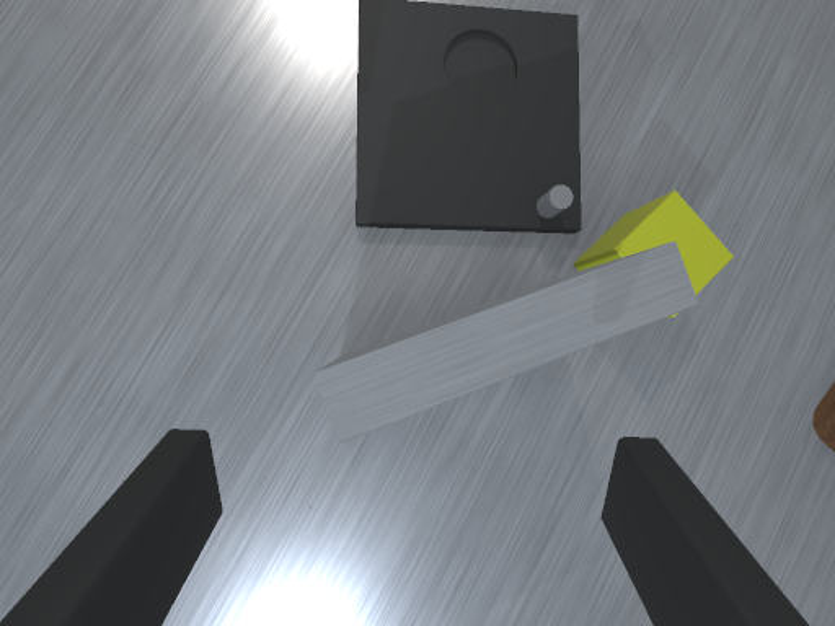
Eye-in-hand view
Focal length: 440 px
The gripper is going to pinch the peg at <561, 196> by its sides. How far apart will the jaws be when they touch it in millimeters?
12
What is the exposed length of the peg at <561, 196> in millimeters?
16
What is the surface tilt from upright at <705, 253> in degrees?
90
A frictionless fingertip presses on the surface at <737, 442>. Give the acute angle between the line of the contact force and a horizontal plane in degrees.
90
